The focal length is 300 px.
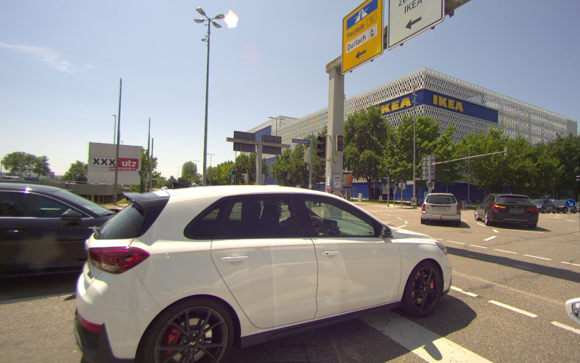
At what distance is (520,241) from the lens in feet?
28.6

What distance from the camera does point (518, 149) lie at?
49.1m

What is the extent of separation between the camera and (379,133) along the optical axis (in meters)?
59.7

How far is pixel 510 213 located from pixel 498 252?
6953 millimetres

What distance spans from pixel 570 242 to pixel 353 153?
51.3m

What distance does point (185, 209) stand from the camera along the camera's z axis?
8.06ft

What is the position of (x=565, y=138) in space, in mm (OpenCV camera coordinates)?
(60515, -9638, 65998)

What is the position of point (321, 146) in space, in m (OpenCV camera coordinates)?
(1.01, -1.24, 10.42)

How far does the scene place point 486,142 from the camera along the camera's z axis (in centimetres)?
5004

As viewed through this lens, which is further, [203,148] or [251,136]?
[251,136]

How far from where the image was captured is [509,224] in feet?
43.5

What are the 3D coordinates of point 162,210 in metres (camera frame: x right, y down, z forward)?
(-0.98, 0.20, 2.27)

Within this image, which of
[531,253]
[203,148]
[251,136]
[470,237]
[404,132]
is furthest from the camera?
[404,132]

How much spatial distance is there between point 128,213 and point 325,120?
9270 mm

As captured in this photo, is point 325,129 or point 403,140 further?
point 403,140

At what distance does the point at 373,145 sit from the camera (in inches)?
2322

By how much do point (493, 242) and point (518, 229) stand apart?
4.49 meters

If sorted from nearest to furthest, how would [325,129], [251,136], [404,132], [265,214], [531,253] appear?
[265,214], [531,253], [325,129], [251,136], [404,132]

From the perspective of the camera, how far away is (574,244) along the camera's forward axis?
8.32m

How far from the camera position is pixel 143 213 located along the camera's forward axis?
220 centimetres

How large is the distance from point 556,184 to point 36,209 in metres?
87.8

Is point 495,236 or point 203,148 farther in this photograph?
point 203,148

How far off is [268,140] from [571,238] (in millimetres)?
22247
